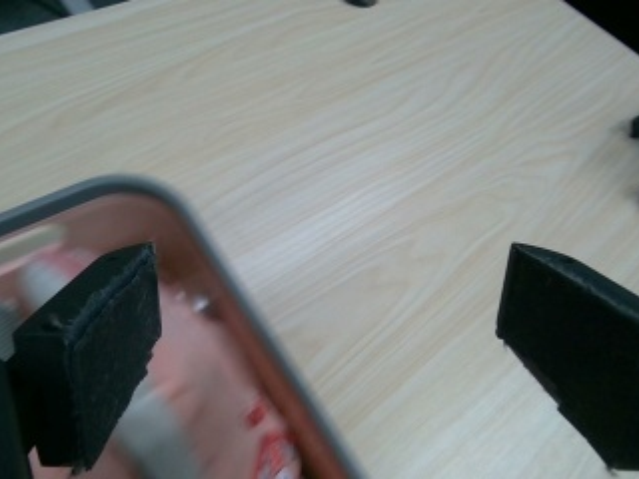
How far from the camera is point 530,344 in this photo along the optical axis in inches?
3.44

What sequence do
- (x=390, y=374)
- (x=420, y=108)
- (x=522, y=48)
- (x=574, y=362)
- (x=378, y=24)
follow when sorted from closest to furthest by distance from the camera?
(x=574, y=362)
(x=390, y=374)
(x=420, y=108)
(x=378, y=24)
(x=522, y=48)

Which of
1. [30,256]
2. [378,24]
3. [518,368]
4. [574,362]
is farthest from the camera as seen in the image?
[378,24]

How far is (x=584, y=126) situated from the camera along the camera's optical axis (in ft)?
1.48

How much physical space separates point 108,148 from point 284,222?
144mm

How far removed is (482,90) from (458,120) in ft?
0.19

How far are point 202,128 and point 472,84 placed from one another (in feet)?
0.90

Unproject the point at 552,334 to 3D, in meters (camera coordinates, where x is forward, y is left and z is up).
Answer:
(0.082, -0.043, -0.017)

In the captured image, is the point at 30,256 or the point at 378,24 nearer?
the point at 30,256

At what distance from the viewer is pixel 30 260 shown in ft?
0.68

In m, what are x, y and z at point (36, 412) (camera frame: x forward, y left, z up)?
(0.060, 0.041, -0.025)

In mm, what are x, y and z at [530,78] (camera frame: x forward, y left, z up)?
(469, -221, 169)

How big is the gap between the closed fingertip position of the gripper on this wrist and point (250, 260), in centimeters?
19.1

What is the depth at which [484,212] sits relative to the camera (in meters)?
0.36

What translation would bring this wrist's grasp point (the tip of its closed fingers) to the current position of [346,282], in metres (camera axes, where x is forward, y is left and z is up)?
(0.191, -0.016, -0.022)

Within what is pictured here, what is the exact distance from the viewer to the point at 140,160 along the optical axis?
317 millimetres

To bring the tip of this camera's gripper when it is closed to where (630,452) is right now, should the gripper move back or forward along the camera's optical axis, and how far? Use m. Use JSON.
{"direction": "back", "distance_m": 0.044}

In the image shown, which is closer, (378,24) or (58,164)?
(58,164)

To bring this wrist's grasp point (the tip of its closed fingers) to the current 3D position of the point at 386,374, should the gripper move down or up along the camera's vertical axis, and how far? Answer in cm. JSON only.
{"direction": "down", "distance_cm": 7.9}

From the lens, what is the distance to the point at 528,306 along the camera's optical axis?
87 millimetres

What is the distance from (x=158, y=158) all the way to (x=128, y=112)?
0.171 feet

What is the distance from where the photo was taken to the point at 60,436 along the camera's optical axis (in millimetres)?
62

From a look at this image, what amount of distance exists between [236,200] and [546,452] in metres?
0.26

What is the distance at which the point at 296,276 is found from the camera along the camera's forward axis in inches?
11.82

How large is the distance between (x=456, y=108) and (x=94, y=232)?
0.34m

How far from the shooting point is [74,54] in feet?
1.15
